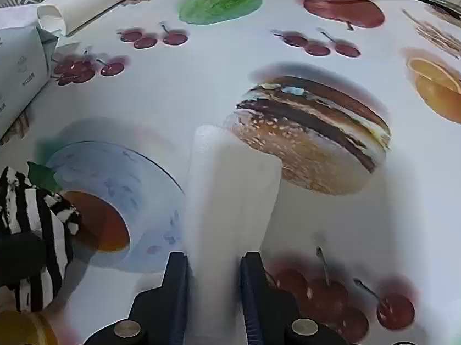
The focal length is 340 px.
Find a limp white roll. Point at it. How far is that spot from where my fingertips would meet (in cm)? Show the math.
Where the fingertips would meet: at (213, 272), depth ≈ 12.9 cm
Limp white roll: at (232, 195), depth ≈ 13.4 cm
Ahead = object depth - fingertip depth = 13.4 - 12.9 = 0.5 cm
Right of the fingertips ≈ 0.8 cm
Down from the fingertips ≈ -3.0 cm
Distance = √(ahead² + right² + down²) = √(0.5² + 0.8² + (-3.0)²) = 3.1 cm
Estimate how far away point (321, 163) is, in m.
0.172
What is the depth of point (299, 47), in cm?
23.9
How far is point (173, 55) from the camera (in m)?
0.245
